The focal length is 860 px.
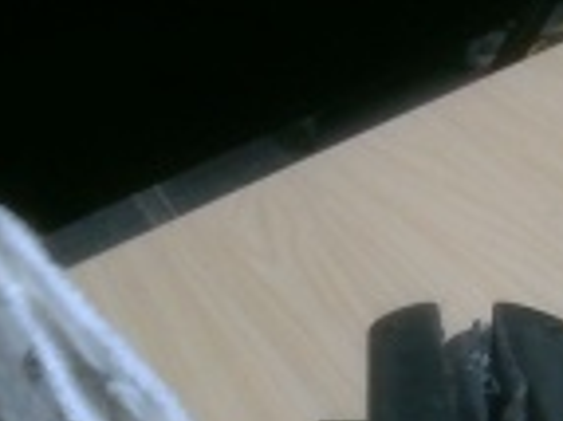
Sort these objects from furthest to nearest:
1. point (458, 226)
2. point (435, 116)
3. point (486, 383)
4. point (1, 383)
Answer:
point (435, 116), point (458, 226), point (1, 383), point (486, 383)

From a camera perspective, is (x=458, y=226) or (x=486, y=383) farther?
(x=458, y=226)

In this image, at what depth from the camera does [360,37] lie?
54.47 inches

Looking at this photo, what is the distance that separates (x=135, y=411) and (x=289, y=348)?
0.359 meters

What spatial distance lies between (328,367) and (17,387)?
340mm

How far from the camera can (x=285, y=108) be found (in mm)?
1381

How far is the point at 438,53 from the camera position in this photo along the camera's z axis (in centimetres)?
147.7

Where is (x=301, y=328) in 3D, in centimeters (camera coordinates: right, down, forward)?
(1.2, 6.6, 47.2)

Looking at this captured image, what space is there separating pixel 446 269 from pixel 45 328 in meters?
0.384

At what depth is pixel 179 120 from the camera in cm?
129.4

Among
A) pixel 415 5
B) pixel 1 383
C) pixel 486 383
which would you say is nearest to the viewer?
pixel 486 383

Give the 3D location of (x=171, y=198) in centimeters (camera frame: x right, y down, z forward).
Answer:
(-20.1, -1.8, 165.6)

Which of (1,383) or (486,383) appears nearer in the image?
(486,383)

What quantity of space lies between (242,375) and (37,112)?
2.638ft

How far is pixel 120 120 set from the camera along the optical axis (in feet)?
4.082

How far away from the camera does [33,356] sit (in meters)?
0.117

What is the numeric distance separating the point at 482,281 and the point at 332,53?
947 millimetres

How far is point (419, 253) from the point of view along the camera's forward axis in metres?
0.497

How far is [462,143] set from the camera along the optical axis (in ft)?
1.864

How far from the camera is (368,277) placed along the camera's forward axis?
49.1 cm

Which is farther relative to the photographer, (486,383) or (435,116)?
(435,116)

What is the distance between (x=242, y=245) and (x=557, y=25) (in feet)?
4.152

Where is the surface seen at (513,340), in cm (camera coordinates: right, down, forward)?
(2.6, 1.5, 9.3)
